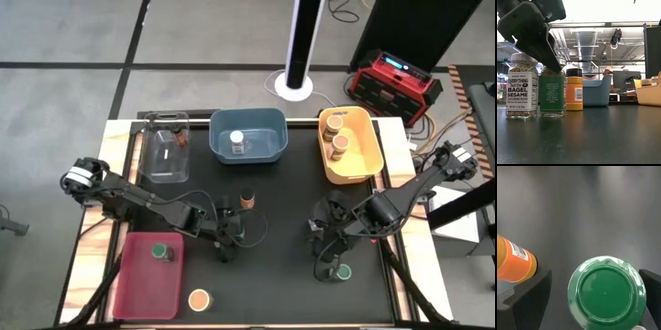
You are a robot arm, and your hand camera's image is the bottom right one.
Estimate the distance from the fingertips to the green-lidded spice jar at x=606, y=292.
2.8 cm
